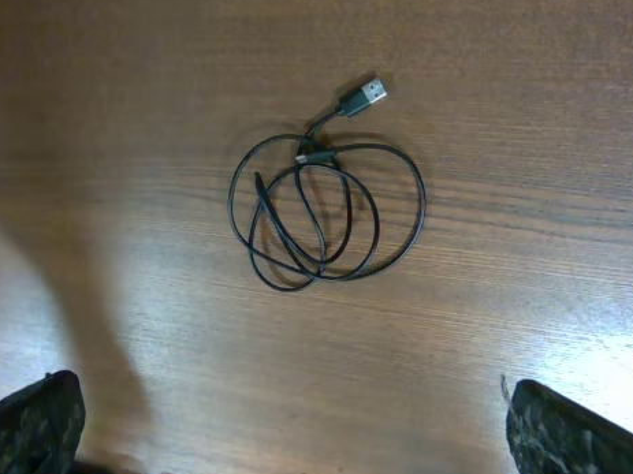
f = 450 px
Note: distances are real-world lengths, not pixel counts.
How far do you reckon point (498, 77) is from point (70, 329)?
=> 432 mm
Taking 200 mm as the threshold, is point (498, 77) beyond it from the camera? Yes or no?
=> yes
Nearer to camera: point (399, 293), or point (70, 329)?
=> point (399, 293)
At what distance from the camera does point (120, 455) appear?
=> 464 mm
Of point (484, 109) and point (306, 273), is the latter farther from the camera? Yes or no?
=> yes
Tell me the distance from the camera to point (286, 180).
=> 332 mm
Kindly provide the distance between point (286, 180) and point (484, 109).
=> 143 mm
